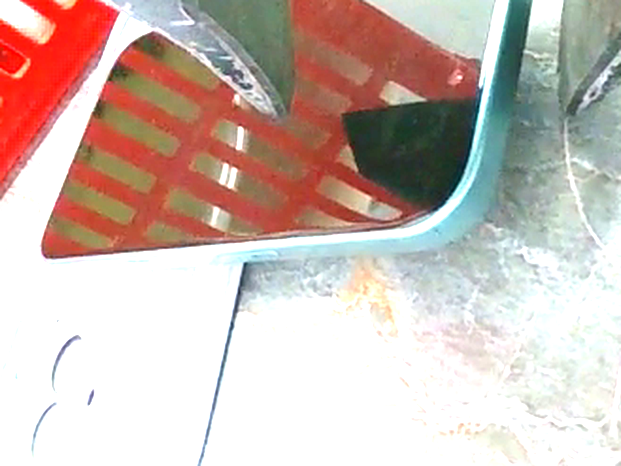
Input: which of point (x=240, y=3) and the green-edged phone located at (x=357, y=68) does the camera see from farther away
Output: the green-edged phone located at (x=357, y=68)
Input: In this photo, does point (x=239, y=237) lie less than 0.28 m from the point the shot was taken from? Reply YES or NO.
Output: YES
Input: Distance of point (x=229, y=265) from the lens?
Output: 0.188 m
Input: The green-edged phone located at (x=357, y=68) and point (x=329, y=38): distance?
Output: 0.016 m
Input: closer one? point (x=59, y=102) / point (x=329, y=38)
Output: point (x=329, y=38)
